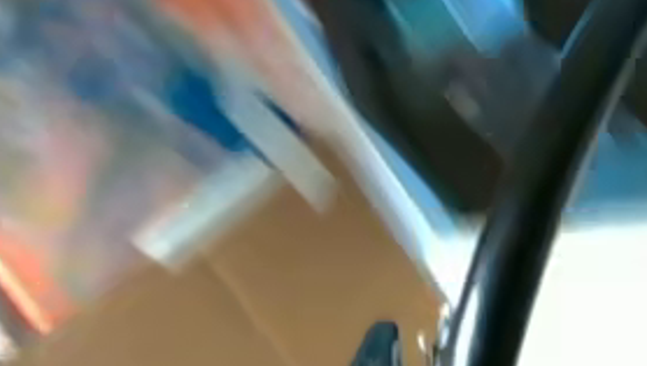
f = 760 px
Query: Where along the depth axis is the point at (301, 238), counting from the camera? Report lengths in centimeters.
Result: About 105.5 cm
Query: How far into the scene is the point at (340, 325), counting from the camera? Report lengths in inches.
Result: About 41.8 in
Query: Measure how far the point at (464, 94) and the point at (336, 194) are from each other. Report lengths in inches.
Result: About 10.0 in
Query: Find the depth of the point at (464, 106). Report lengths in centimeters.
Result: About 92.7 cm
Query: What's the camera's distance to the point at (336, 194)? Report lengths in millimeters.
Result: About 1074 mm
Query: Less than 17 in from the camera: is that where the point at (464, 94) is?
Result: No
